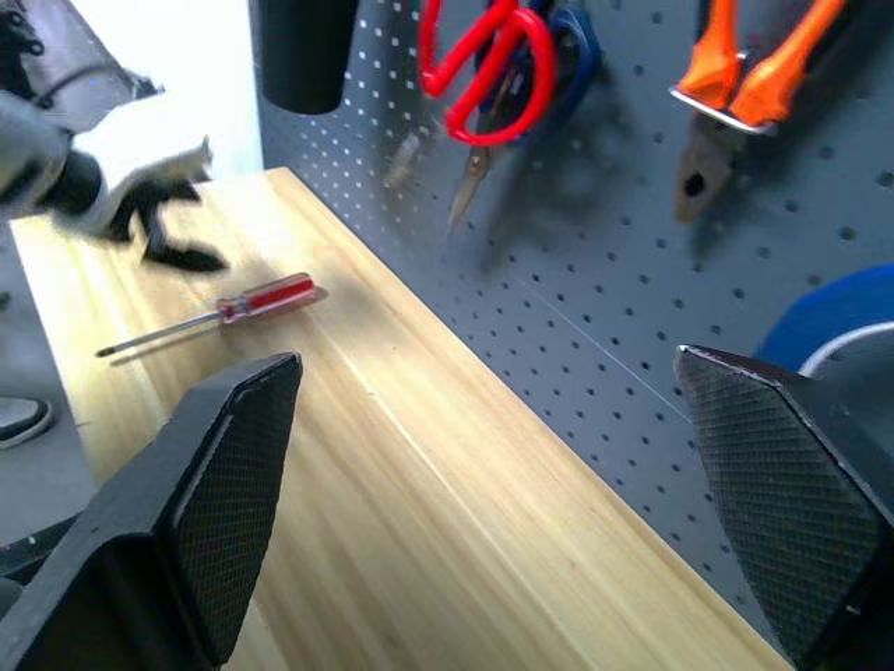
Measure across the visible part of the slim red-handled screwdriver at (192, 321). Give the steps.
Actual size ~ 18.0 cm
Edge pixels: (98, 351), (313, 283)
Apparent size = sqrt((313 - 98)**2 + (351 - 283)**2) = 225 px
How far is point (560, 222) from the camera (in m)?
0.35
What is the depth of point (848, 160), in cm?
21.1
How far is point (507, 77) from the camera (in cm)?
28.8
